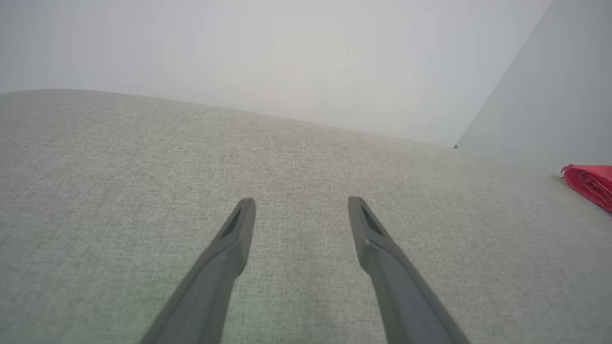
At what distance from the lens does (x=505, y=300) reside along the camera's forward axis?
152 mm

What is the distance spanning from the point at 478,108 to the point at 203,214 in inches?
26.89

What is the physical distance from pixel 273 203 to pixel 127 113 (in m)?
0.20

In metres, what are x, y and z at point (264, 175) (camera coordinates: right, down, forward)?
(-0.035, 0.008, 0.200)

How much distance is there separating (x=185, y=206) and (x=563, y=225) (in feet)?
1.22

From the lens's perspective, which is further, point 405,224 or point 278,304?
point 405,224

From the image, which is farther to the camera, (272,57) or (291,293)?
(272,57)

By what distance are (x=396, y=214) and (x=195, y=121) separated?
22.5 centimetres

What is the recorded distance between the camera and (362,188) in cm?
21.2

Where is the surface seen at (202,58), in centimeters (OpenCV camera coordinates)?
(-20.9, -22.1, 47.6)

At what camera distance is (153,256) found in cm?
12.9

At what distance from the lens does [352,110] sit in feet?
1.86

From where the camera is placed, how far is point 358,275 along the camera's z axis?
0.14 metres

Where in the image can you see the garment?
(590, 184)

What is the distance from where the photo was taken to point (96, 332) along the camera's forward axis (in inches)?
3.89

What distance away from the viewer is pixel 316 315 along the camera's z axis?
12.3 cm

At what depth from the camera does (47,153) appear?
17.8cm

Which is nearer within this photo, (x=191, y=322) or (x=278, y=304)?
(x=191, y=322)
